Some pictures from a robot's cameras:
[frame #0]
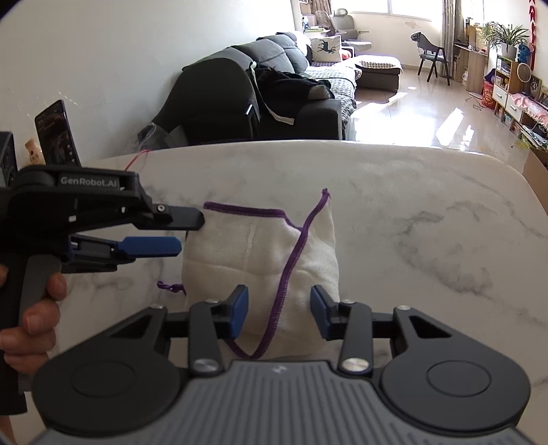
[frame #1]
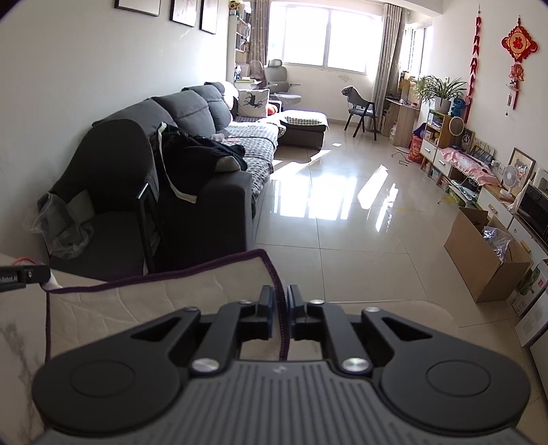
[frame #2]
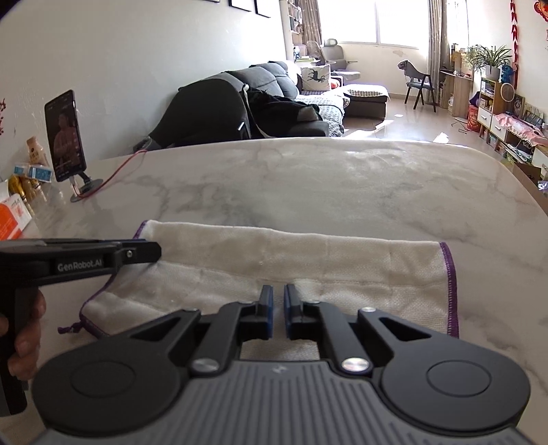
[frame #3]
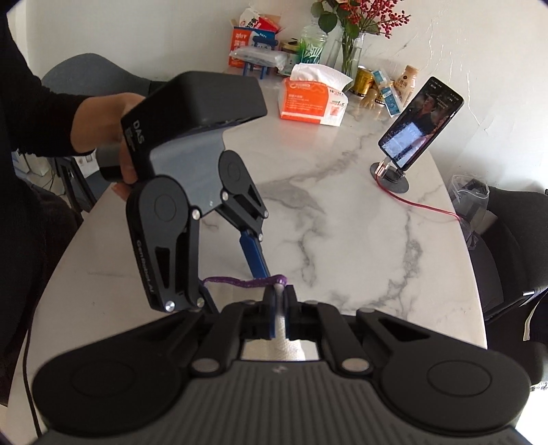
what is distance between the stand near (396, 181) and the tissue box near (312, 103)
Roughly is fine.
Going straight from the stand near (396, 181) to the tissue box near (312, 103) covers 218 mm.
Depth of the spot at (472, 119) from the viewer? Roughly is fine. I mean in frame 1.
The spot at (472, 119) sits 1901 mm from the camera.
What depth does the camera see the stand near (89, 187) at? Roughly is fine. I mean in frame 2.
The camera depth at the stand near (89, 187) is 380 mm.
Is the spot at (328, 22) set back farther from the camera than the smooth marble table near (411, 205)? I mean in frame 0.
Yes
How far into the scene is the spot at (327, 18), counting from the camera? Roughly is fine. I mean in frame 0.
The depth of the spot at (327, 18) is 2913 mm.
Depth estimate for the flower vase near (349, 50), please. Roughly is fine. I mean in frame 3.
The distance between the lens and the flower vase near (349, 50) is 535 mm.
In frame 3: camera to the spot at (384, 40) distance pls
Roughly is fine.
The spot at (384, 40) sits 547 mm from the camera.
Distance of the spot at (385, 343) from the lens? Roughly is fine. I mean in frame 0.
The distance between the lens and the spot at (385, 343) is 157 mm.
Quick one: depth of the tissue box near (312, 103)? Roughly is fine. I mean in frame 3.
The range from the camera to the tissue box near (312, 103) is 453 mm.
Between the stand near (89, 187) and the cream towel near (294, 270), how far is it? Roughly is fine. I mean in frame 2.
Going straight from the cream towel near (294, 270) to the stand near (89, 187) covers 442 mm.
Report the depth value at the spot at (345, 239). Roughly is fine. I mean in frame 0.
The depth of the spot at (345, 239) is 231 mm.
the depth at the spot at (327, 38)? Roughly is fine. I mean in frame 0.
Relative to the camera, the spot at (327, 38) sits at a depth of 2235 mm.
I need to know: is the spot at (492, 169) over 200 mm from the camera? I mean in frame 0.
Yes
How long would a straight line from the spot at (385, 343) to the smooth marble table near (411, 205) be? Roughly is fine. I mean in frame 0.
As the crow flies, the spot at (385, 343) to the smooth marble table near (411, 205) is 151 mm.
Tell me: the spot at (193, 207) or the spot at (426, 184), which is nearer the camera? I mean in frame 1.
Between the spot at (426, 184) and the spot at (193, 207), the nearer to the camera turns out to be the spot at (193, 207).
